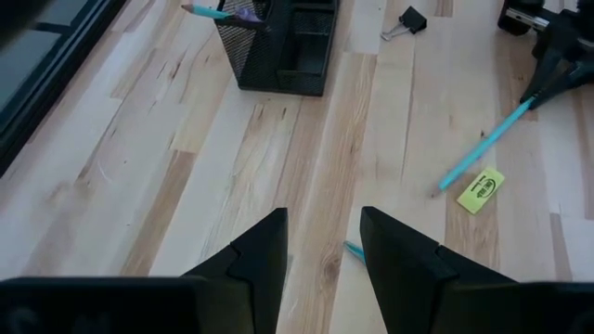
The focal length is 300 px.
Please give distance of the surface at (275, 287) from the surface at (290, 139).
It's about 0.265 meters.

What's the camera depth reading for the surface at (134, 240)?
0.302 meters or so.

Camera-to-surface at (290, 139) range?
The surface at (290, 139) sits about 0.336 meters away.

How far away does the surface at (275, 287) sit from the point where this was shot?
Estimated at 0.079 meters.

